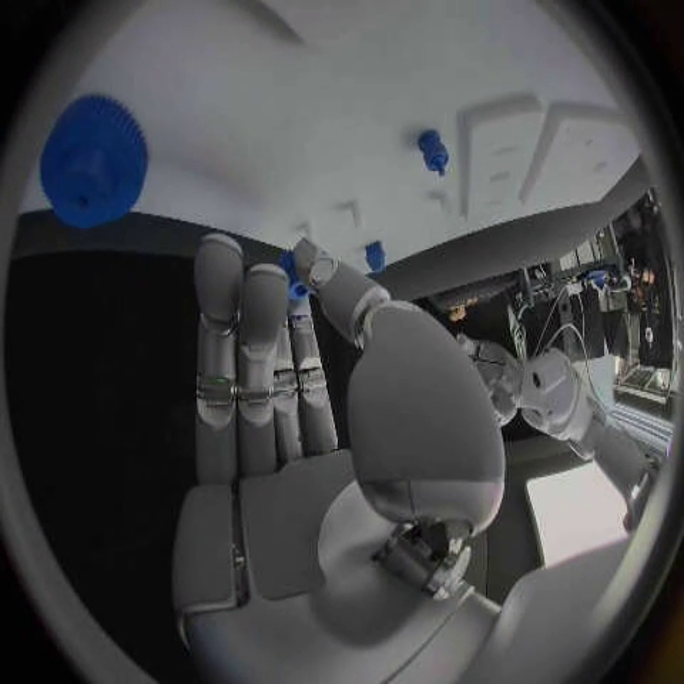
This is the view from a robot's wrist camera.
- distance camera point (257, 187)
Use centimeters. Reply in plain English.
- From the viewpoint of this photo, point (257, 187) is 9.6 centimeters away.
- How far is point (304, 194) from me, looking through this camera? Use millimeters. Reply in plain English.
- The estimated depth of point (304, 194) from the camera is 113 millimeters.
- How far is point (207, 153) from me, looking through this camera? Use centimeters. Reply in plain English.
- From the viewpoint of this photo, point (207, 153) is 6.2 centimeters away.
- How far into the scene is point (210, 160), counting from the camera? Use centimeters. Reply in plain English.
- Point (210, 160) lies at roughly 6.7 centimeters from the camera.
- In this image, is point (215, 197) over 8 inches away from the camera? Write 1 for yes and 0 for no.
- 0
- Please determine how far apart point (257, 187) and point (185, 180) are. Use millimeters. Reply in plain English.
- The vector from point (257, 187) to point (185, 180) has a length of 42 millimeters.
